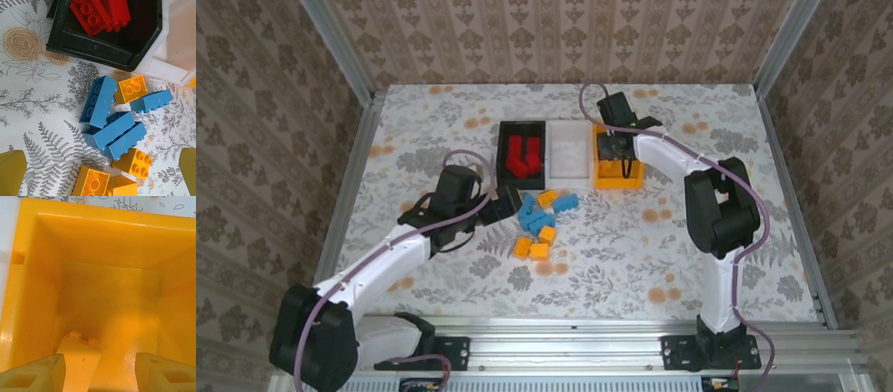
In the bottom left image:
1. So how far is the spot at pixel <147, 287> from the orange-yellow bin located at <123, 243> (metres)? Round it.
~0.06 m.
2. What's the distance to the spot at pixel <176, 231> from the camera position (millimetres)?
~102 mm.
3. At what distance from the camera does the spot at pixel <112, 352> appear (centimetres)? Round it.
~16 cm.
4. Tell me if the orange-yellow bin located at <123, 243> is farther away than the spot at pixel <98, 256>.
No.
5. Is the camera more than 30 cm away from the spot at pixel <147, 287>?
No.
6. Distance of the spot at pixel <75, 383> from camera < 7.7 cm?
No.
